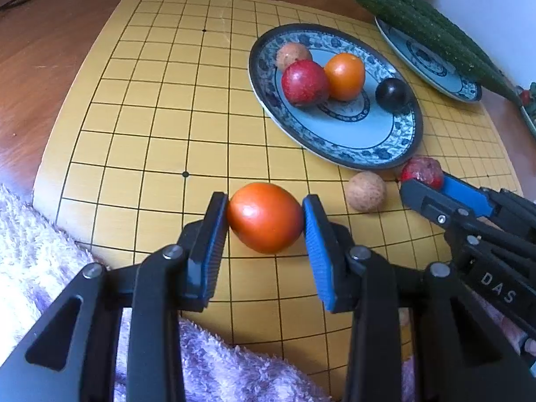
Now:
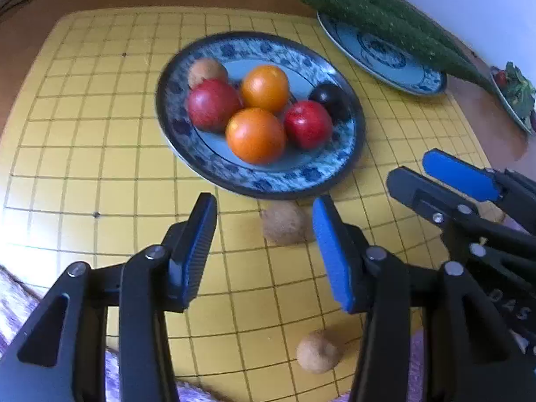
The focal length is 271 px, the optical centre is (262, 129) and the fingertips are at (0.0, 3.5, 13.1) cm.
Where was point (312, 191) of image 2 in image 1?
[385, 167]
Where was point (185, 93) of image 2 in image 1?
[271, 71]
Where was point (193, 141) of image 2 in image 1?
[284, 113]
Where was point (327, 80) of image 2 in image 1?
[390, 77]
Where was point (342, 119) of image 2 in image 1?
[403, 112]
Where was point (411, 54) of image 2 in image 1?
[453, 64]
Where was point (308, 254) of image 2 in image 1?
[381, 223]
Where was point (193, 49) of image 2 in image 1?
[276, 34]
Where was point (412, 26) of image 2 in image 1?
[455, 39]
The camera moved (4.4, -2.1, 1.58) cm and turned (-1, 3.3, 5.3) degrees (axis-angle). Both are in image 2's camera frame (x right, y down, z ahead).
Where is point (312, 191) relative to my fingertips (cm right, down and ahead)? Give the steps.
In image 1: (385, 167)
Lens distortion: too large to triangulate
Estimated depth ≈ 14.9 cm
Right of the camera = (x - centre x) * depth / focal length = (312 - 262) * 14.9 / 271 = 2.7 cm
Down from the camera = (y - centre y) * depth / focal length = (191 - 129) * 14.9 / 271 = 3.4 cm
From the fingertips = (right, down, depth) - fingertips = (2.7, 3.4, 14.9) - (0.0, 3.5, 13.1) = (2.7, -0.1, 1.8) cm
Would the fingertips close on that exact spot? no
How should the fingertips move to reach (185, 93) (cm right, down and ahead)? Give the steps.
In image 1: (271, 71)
Lens distortion: small
Corrected for the turn = (271, 71) rotated by (1, -3.3, -5.3) degrees = (250, 66)
Parallax in x = 250 - 185 = 65 px
Pixels from centre = 250 - 262 = -12 px
Depth = (focal length * move right - pixels from centre * move ahead) / parallax = (271 * 4.4 - (-12) * 1.58) / 65 = (1192.4 - (-18.96)) / 65 = 1211.36 / 65 = 18.6 cm
Right of the camera ≈ -5.5 cm
Down from the camera ≈ -2.6 cm
From the fingertips = (right, down, depth) - fingertips = (-5.5, -2.6, 18.6) - (0.0, 3.5, 13.1) = (-5.5, -6.1, 5.5) cm
Would the fingertips close on that exact spot? no
